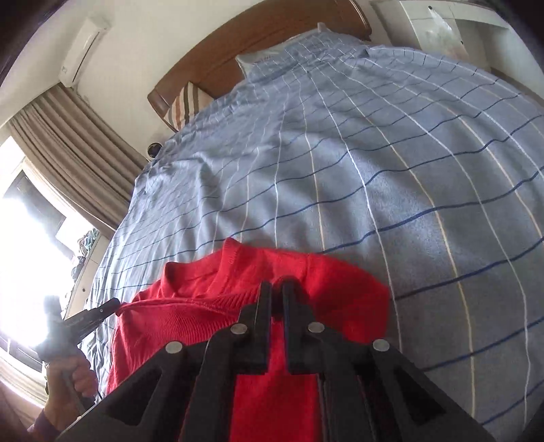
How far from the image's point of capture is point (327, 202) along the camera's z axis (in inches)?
7.51

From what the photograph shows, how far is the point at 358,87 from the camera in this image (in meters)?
0.325

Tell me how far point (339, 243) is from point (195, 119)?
4.058 ft

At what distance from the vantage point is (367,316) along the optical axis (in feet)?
0.364

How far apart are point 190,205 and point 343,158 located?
1.029 ft

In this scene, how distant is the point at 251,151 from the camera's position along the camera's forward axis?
0.376 m

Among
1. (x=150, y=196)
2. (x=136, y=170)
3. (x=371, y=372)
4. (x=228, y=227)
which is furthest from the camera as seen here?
(x=136, y=170)

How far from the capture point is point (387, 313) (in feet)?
0.357

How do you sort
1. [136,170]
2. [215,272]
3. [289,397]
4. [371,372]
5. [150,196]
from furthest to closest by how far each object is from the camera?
[136,170], [150,196], [215,272], [289,397], [371,372]

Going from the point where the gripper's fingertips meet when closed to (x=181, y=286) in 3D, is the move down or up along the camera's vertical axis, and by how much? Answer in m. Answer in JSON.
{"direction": "down", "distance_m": 0.032}

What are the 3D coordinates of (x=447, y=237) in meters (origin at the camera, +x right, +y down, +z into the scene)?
(0.115, 0.002, 0.104)

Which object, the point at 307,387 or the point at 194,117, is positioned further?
the point at 194,117

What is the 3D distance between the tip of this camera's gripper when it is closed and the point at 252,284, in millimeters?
56

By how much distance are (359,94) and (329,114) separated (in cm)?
8.4

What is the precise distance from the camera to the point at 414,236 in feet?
0.400

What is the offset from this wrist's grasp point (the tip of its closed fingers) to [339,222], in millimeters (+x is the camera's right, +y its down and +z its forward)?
(54, -47, 41)

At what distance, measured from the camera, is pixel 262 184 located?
26.9 cm

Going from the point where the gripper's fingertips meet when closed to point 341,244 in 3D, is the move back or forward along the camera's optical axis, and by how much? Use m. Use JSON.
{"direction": "forward", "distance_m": 0.029}

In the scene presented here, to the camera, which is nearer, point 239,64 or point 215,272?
point 215,272

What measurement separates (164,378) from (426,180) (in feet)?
0.649

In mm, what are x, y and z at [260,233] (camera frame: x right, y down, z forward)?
(-14, -1, 220)

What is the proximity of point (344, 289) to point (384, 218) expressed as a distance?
6.3 cm

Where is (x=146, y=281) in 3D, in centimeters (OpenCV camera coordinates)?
(-23.4, 8.7, 32.8)

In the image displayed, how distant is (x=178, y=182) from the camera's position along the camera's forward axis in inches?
23.47

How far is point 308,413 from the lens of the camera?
9.3cm

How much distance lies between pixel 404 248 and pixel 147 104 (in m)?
2.193

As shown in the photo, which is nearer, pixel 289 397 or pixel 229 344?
pixel 229 344
